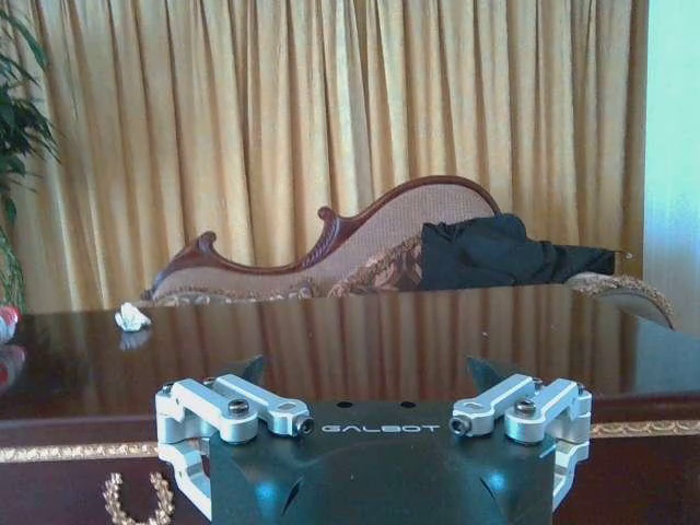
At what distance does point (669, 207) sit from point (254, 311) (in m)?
1.966

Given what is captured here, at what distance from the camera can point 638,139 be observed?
7.710ft

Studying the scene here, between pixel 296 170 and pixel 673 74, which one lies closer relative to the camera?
pixel 673 74

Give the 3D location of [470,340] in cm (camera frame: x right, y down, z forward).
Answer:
(15.2, 9.2, 51.9)

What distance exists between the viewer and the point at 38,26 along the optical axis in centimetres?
231.9

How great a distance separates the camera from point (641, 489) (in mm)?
380

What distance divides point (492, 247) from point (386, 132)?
1349 mm

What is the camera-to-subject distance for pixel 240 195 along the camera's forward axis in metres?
2.407

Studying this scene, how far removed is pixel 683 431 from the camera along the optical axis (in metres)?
0.366

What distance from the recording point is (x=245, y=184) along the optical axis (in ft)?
7.876

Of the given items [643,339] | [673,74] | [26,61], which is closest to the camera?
[643,339]

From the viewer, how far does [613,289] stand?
1088 millimetres

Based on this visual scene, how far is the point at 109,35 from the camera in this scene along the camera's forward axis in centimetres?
232.5

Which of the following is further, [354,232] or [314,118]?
[314,118]

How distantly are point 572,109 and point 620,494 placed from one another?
2.390m

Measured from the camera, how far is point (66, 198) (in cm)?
243.3

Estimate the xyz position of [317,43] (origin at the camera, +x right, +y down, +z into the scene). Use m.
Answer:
(-0.156, -1.209, 2.311)

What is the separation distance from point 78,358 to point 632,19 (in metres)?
2.932

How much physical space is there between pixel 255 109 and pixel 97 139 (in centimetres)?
91.2

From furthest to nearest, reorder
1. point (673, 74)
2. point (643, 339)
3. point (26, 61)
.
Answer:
point (26, 61) > point (673, 74) > point (643, 339)

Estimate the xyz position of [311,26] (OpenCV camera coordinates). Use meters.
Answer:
(-0.192, -1.299, 2.308)

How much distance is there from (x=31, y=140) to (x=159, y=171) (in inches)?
23.93

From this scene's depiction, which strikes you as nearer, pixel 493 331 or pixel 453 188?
pixel 493 331
